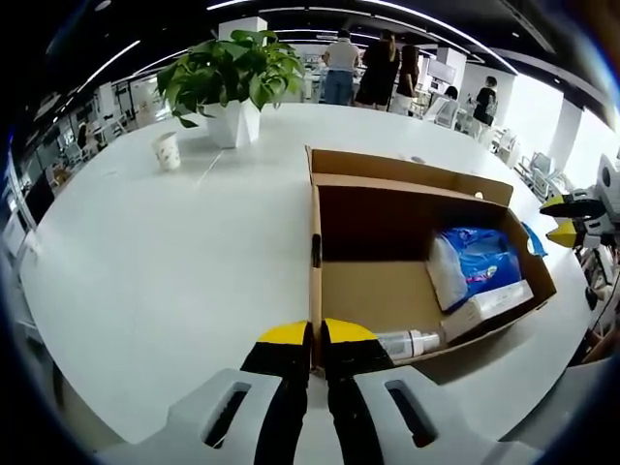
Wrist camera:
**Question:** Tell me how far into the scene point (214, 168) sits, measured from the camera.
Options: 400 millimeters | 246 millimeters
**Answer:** 400 millimeters

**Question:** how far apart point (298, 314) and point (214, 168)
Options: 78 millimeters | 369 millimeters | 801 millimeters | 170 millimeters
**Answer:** 369 millimeters

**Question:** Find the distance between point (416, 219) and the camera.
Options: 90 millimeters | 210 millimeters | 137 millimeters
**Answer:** 210 millimeters

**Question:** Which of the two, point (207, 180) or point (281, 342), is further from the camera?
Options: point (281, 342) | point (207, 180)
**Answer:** point (207, 180)

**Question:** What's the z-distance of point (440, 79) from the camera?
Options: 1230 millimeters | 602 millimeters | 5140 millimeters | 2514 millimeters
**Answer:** 2514 millimeters

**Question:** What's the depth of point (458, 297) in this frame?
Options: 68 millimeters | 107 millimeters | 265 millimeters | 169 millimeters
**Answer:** 169 millimeters

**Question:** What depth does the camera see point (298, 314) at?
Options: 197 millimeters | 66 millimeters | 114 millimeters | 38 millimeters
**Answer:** 197 millimeters

